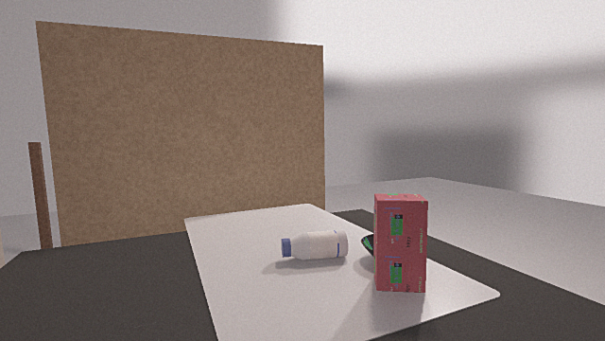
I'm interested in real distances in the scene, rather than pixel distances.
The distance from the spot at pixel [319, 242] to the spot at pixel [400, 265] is 141mm.
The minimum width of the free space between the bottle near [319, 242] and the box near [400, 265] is 64mm.
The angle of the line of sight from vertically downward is 83°.
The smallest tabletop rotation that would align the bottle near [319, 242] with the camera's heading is 80°.
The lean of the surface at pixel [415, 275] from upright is 0°.
